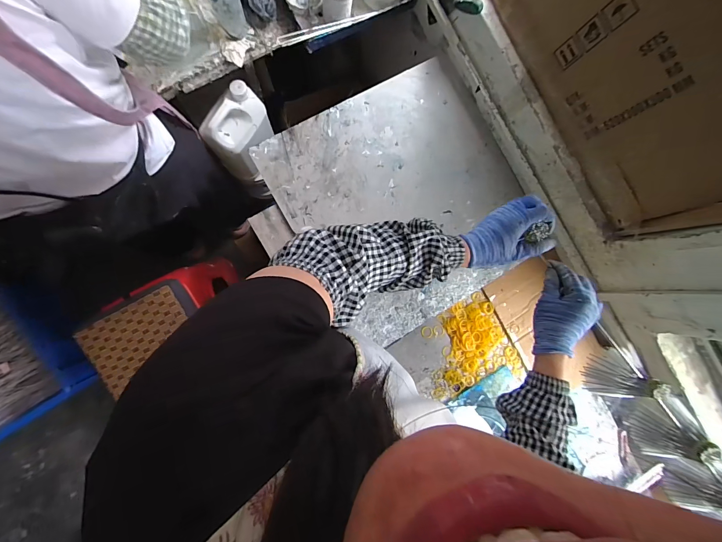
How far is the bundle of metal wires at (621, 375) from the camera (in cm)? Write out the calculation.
Endpoints: (582, 380), (670, 389)
Actual size ~ 15.1 cm
Size in the image = sqrt((670 - 582)**2 + (389 - 380)**2) = 88 px
Focal length ~ 330 px
Distance from the camera = focal length * actual size / size in the image = 330 * 15.1 / 88 = 56.6 cm
